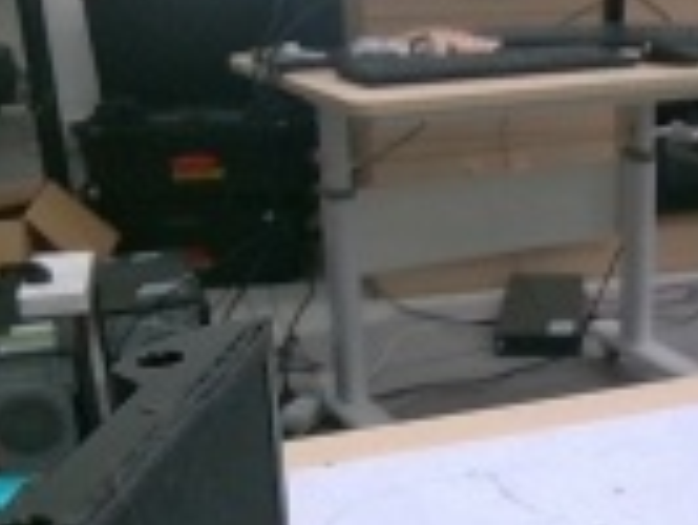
(1) From where the camera is, is pixel x=118, y=44 the more distant one compared to pixel x=558, y=417?
Solution: Yes.
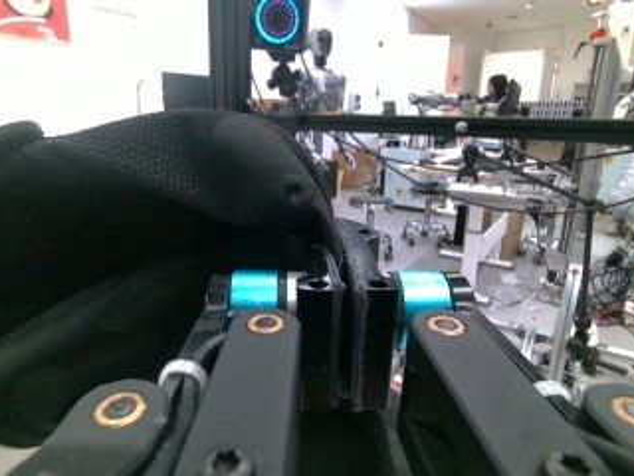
(2) From where the camera is, is pixel x=286, y=363 the more distant one compared to pixel x=117, y=357?
Solution: No.
